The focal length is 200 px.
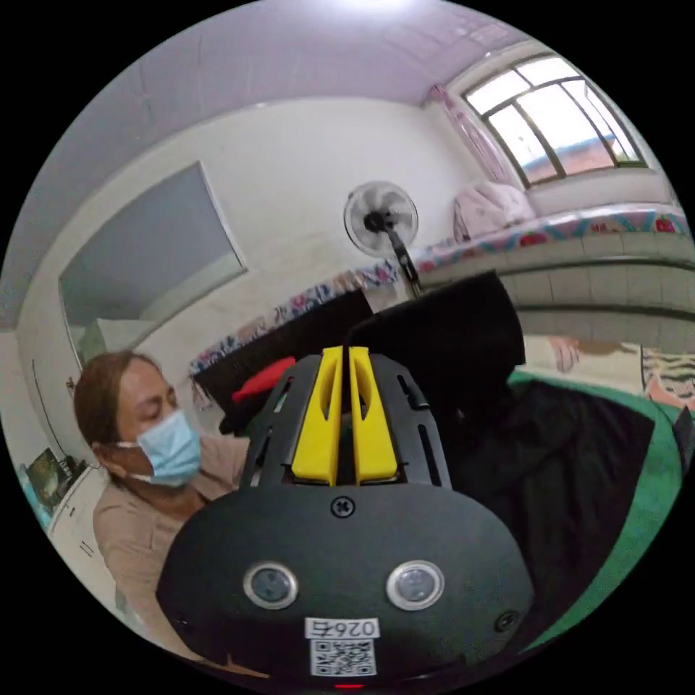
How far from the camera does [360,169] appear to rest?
146.2 centimetres

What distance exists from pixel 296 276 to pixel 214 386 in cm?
101.8

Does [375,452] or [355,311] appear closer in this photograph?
[375,452]

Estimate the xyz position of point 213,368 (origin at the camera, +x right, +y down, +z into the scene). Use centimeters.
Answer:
(-95.0, 11.0, 125.0)

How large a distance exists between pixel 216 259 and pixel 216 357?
0.746 metres

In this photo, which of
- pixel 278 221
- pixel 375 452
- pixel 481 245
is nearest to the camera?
pixel 375 452

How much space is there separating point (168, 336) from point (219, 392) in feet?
2.046

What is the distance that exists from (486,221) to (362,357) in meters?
2.290

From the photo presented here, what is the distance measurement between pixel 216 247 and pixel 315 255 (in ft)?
2.592

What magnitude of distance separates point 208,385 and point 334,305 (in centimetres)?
109.2

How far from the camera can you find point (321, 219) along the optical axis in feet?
4.756

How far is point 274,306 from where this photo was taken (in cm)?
143.3

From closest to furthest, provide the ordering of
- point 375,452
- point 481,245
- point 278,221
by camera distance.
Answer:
point 375,452 → point 481,245 → point 278,221

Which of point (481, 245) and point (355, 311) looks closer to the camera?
point (481, 245)

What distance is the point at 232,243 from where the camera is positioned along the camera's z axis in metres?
1.279

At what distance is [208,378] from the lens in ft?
4.104

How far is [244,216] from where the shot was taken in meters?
1.267

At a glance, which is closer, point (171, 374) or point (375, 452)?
point (375, 452)

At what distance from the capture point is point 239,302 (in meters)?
1.358

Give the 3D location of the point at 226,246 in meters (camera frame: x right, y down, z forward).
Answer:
(-0.935, -0.812, 1.266)

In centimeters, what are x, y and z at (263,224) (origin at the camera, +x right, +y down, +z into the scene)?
(-66.9, -100.6, 132.5)

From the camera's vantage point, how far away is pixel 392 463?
0.199 feet

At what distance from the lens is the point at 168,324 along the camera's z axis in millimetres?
1201
